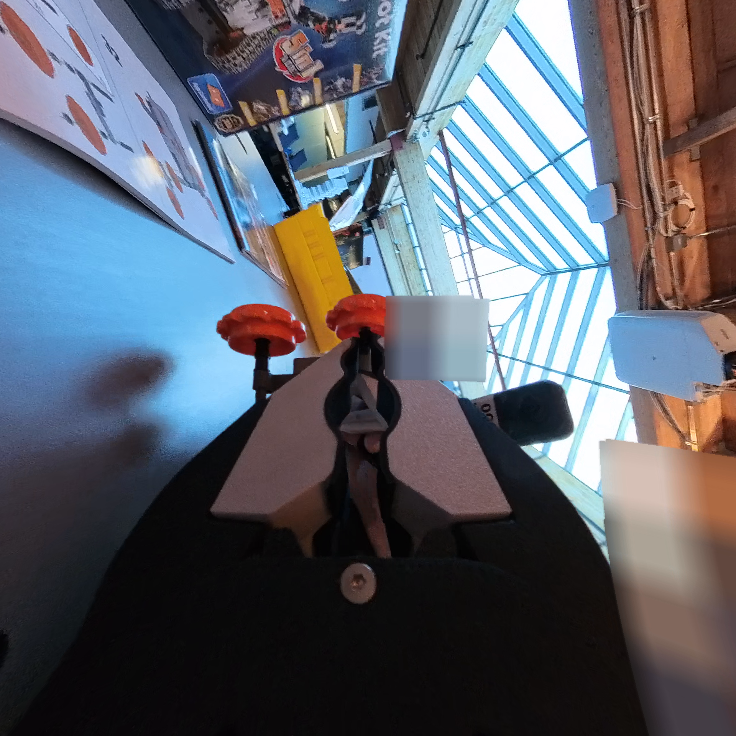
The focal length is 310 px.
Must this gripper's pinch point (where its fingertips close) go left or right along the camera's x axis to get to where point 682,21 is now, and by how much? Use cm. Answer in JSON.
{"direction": "right", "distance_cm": 199.0}

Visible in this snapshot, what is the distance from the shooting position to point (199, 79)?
0.293 metres

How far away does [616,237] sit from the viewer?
2.319m

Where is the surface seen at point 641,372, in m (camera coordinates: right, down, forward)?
(1.913, 0.033, 2.156)

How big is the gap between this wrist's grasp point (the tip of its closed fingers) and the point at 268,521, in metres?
0.102

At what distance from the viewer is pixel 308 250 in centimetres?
60.0

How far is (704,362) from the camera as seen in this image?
5.693 feet

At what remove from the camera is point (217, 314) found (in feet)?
0.608

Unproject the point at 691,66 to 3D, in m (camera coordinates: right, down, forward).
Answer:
(2.117, -1.969, 2.020)

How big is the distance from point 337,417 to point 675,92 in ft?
11.011

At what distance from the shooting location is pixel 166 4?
22.5 centimetres

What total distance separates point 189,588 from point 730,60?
3402 millimetres

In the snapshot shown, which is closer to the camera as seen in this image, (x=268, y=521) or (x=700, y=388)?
(x=268, y=521)

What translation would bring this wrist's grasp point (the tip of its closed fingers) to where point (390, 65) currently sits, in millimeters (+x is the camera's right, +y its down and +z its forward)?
(26, -334, 203)

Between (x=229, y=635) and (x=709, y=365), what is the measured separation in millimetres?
2548

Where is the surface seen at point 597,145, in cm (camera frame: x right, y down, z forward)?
(164.9, -160.5, 222.4)

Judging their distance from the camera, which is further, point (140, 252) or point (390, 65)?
point (390, 65)

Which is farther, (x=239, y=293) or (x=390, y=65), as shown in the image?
(x=390, y=65)

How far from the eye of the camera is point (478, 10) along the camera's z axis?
11.826ft

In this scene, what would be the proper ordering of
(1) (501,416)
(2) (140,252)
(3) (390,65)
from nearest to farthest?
(2) (140,252) → (1) (501,416) → (3) (390,65)

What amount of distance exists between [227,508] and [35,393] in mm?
52

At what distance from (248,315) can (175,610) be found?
0.345 feet

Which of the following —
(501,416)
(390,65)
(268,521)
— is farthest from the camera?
(390,65)

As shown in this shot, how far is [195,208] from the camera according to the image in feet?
0.677

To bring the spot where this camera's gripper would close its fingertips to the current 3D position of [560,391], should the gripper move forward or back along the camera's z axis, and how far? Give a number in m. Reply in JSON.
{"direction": "forward", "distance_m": 0.073}

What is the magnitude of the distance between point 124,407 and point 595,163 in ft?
10.474

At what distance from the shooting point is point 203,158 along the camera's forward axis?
27.9 cm
